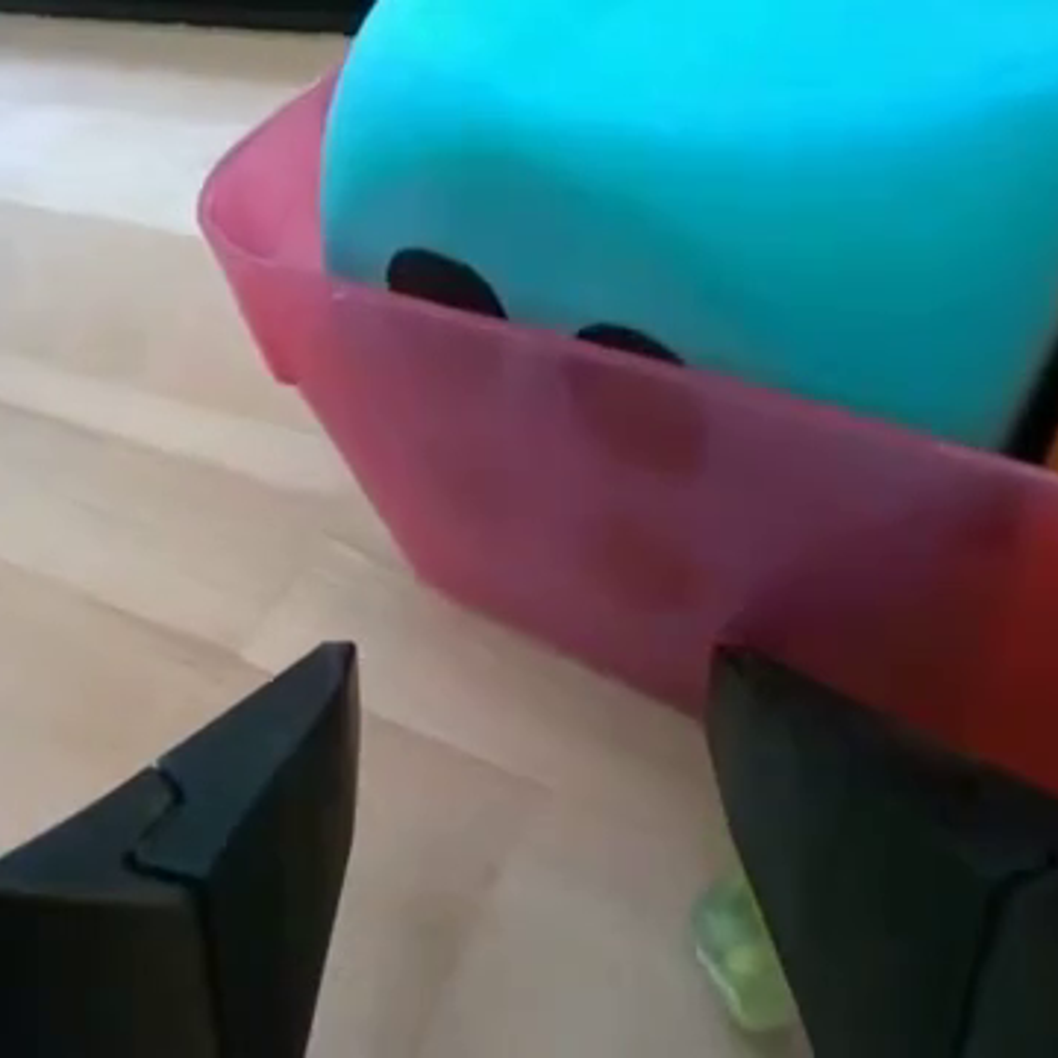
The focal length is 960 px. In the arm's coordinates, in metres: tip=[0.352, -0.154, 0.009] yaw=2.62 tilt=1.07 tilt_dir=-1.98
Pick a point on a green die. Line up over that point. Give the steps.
Green die: at (739, 953)
Where the gripper would land: (570, 767)
Offset right in the picture: about 0.017 m
Offset up in the picture: about -0.024 m
Picture right, in the arm's axes = (cos(yaw), sin(yaw)) = (cos(2.62), sin(2.62)) = (-0.867, 0.498)
Picture up, in the arm's axes = (-sin(yaw), cos(yaw)) = (-0.498, -0.867)
Move = offset right * picture right + offset up * picture up = 0.017 * (-0.867, 0.498) + (-0.024) * (-0.498, -0.867) = (-0.003, 0.029) m
Goal = tip + move = (0.352, -0.154) + (-0.003, 0.029) = (0.349, -0.125) m
Distance to move = sqrt((-0.003)^2 + 0.029^2) = 0.029 m
Already lined up (within 0.02 m)? 0.029 >= 0.02, so no
